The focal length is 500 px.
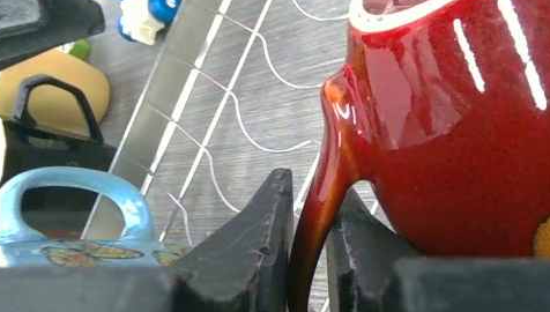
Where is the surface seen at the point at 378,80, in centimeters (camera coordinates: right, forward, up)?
(1.7, 8.2, 1.3)

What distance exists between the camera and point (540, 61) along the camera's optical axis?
0.206 feet

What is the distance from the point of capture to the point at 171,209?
0.332 meters

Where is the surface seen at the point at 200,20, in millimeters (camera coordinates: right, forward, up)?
(-47, 323, 88)

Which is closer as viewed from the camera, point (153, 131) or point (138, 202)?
point (138, 202)

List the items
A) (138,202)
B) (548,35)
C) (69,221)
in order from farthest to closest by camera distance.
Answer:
(69,221)
(138,202)
(548,35)

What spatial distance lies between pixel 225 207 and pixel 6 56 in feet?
0.456

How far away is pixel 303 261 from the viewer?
10.6 centimetres

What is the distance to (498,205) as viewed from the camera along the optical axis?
7.3cm

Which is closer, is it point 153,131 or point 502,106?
point 502,106

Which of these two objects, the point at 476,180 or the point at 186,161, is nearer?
the point at 476,180

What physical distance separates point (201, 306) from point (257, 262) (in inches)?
1.59

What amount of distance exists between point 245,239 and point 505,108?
52 mm

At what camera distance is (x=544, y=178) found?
6.6cm

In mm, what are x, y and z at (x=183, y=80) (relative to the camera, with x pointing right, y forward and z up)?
(-60, 336, 51)

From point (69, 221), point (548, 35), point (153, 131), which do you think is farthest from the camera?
point (69, 221)

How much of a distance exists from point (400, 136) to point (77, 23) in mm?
182

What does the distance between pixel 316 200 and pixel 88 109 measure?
1.125ft

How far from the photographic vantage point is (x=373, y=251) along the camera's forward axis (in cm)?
8.8

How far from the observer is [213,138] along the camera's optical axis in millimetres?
323

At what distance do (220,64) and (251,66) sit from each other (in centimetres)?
2.5

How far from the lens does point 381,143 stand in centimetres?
8.5

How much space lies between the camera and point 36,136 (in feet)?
1.233
